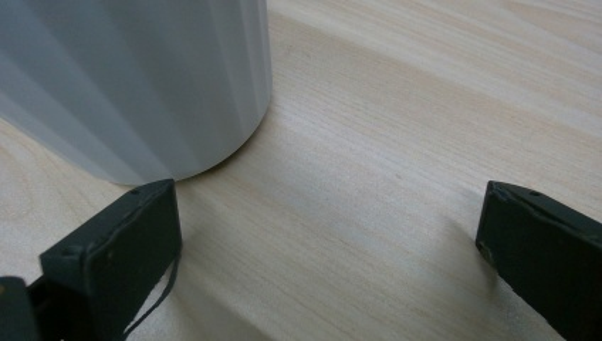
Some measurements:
Looking through the camera, pixel [301, 176] is about 0.109 m away.
Pixel [135, 282] lies at roughly 0.065 m from the camera.
Pixel [225, 124] has a depth from the camera of 0.091 m.
Judging by eye, pixel [577, 206] is 0.104 m from the camera.
The picture puts pixel [524, 85] at a depth of 0.128 m.
Along the optical axis, pixel [449, 139] is offset behind pixel [499, 284] by 0.023 m.
